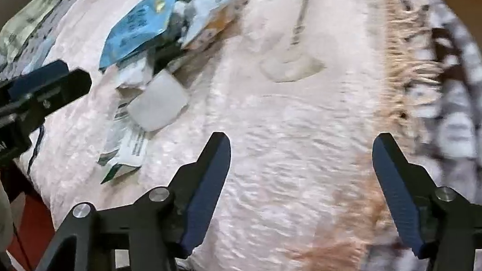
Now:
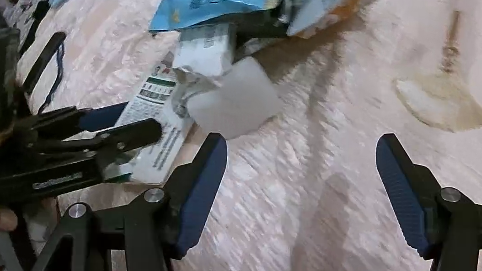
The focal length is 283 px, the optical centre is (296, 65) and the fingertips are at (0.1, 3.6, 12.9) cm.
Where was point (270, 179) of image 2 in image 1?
[184, 147]
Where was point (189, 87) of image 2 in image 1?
[128, 98]
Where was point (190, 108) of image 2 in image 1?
[130, 112]
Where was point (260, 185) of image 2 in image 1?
[178, 152]
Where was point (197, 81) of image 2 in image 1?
[131, 92]
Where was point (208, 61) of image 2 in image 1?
[134, 75]
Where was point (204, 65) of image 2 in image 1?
[132, 78]
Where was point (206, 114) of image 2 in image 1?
[140, 113]
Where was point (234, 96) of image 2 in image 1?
[156, 98]
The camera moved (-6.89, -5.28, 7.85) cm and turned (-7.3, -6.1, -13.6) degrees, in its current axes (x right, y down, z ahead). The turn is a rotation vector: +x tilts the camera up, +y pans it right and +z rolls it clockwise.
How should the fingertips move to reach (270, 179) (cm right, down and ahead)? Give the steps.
Same point in image 1: (184, 147)
Lens distortion: large, but it mostly cancels out here
Without the rotation = (184, 147) rotated by (7.3, 6.1, 13.6) degrees = (209, 84)
Shift in y = 84 - 179 = -95 px
Pixels from centre = 84 - 65 = 19 px
Depth = (focal length · move down - pixels from centre · move ahead) / shift = (283 · (-5.28) - 19 · 7.85) / (-95) = (-1494.24 - 149.15) / (-95) = -1643.39 / (-95) = 17.3 cm
Right of the camera ≈ -1.7 cm
Down from the camera ≈ 7.4 cm
Offset = (right, down, depth) - fingertips = (-1.7, 7.4, 17.3) - (0.1, 3.6, 12.9) = (-1.8, 3.8, 4.4) cm
Would the fingertips close on that exact spot? no
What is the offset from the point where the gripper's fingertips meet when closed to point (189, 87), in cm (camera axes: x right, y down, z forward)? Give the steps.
Same point in image 1: (128, 98)
Lens distortion: large, but it mostly cancels out here
Without the rotation = (128, 98) rotated by (7.3, 6.1, 13.6) degrees = (167, 27)
Shift in y = 27 - 87 = -60 px
Pixels from centre = 27 - 65 = -38 px
Depth = (focal length · move down - pixels from centre · move ahead) / shift = (283 · (-5.28) - (-38) · 7.85) / (-60) = (-1494.24 - (-298.3)) / (-60) = -1195.94 / (-60) = 19.9 cm
Right of the camera ≈ -7.9 cm
Down from the camera ≈ 1.7 cm
Offset = (right, down, depth) - fingertips = (-7.9, 1.7, 19.9) - (0.1, 3.6, 12.9) = (-8.0, -1.9, 7.0) cm
Would the fingertips close on that exact spot? no
